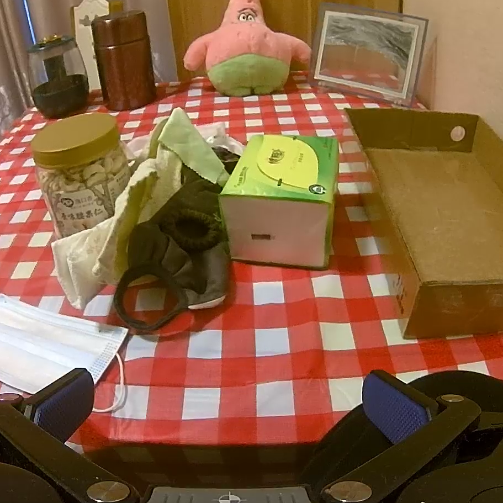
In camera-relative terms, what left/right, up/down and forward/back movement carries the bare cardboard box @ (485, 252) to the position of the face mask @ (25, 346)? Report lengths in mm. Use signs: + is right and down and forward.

-456, 89, -34

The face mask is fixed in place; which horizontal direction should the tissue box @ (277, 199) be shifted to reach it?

left

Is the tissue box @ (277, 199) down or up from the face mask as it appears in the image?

up

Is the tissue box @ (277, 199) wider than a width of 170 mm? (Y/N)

N.

